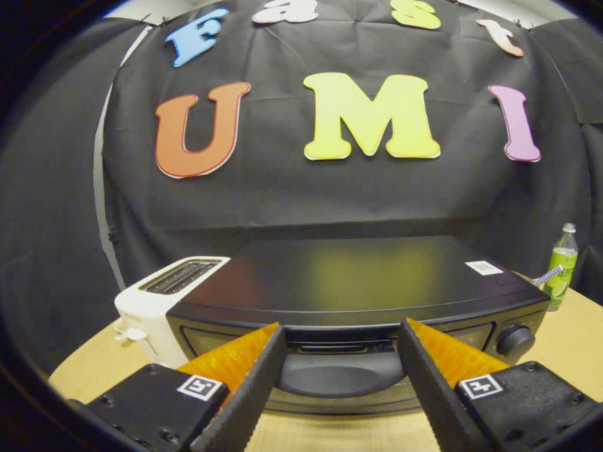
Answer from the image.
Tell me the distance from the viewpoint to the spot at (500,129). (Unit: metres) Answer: It's roughly 0.464 m from the lens.
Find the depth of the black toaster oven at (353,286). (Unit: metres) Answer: About 0.197 m.
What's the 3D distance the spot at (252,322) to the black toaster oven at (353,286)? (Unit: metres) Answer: 0.092 m
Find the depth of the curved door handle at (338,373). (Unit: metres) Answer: 0.111 m.
